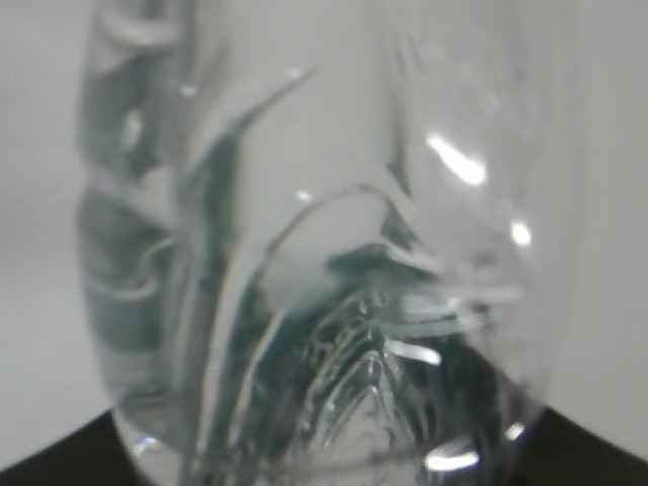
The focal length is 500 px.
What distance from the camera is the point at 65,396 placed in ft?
1.13

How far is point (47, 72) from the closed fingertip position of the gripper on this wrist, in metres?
0.28

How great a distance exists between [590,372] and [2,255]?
1.280ft

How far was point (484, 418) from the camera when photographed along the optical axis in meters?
0.08

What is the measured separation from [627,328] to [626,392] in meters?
0.04

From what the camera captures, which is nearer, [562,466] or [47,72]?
[562,466]

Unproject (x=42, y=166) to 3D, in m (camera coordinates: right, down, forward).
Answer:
(-0.180, -0.037, 0.318)

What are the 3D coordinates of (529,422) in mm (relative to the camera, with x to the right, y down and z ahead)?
(30, 29, 73)

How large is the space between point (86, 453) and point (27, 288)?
0.32 metres

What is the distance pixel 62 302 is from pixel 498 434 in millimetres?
355

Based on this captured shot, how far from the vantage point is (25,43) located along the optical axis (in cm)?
29.0

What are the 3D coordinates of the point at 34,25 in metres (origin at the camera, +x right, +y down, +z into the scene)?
(-0.170, -0.116, 0.292)

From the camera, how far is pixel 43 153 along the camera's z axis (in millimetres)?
316

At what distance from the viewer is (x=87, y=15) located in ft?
1.04

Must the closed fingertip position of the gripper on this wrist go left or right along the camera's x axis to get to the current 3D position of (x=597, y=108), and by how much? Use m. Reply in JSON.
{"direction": "right", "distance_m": 0.189}

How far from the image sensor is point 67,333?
1.167 ft

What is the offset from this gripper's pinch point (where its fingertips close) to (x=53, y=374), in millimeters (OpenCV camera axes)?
(-188, 78, 226)

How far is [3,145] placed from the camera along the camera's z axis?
0.966 feet

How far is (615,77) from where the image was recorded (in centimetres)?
34.3

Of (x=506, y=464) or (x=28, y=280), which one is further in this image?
(x=28, y=280)

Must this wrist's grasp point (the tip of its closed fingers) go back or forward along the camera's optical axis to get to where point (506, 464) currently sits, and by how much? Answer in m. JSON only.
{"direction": "back", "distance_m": 0.059}

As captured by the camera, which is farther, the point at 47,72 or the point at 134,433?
the point at 47,72

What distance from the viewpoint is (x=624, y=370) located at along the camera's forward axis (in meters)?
0.33
